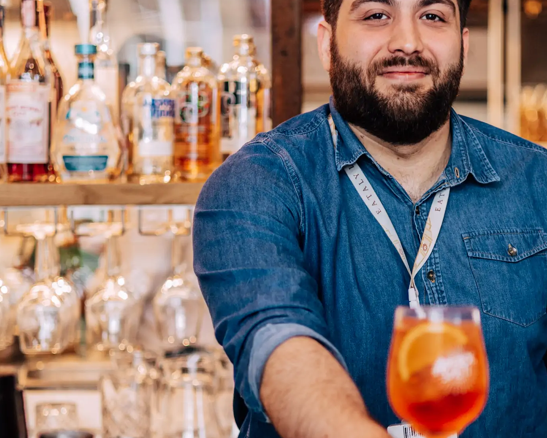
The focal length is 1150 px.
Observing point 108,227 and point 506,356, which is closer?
point 506,356

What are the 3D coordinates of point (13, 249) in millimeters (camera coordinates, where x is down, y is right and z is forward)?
(69, -595, 2605)

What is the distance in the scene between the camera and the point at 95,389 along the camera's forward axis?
260 centimetres

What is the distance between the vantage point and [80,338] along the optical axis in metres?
2.63

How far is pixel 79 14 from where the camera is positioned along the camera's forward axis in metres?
2.59

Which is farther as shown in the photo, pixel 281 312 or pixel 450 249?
pixel 450 249

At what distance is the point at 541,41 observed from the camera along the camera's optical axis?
561 centimetres

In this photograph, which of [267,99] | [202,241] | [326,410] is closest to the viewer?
[326,410]

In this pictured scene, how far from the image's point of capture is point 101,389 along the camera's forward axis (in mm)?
2313

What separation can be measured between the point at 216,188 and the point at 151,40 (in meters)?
1.01

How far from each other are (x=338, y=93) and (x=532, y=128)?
3732 millimetres

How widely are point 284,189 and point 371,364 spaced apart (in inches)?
11.3

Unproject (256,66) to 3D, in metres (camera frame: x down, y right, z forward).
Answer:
(-0.31, -0.03, 2.32)

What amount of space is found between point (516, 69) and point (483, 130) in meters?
3.75

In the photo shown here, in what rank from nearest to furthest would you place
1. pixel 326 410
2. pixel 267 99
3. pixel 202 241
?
pixel 326 410
pixel 202 241
pixel 267 99

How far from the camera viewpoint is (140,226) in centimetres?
258

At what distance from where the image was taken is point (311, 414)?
1284mm

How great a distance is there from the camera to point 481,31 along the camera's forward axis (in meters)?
6.12

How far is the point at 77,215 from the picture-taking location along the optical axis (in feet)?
8.50

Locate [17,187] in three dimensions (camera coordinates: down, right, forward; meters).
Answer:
(-0.06, -0.46, 2.03)

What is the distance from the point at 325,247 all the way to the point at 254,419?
0.28m

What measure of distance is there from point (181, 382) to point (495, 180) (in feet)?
2.69

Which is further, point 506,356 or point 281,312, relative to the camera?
point 506,356
